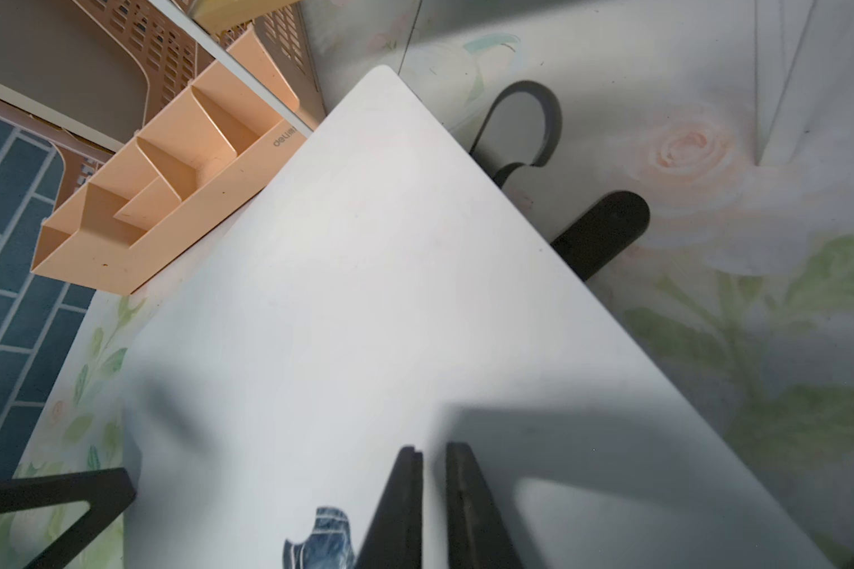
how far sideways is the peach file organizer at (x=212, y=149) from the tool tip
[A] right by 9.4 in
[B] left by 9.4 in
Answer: B
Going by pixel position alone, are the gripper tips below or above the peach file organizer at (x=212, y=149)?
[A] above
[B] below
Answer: B
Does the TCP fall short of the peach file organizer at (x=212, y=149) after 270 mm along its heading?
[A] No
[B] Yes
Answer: B
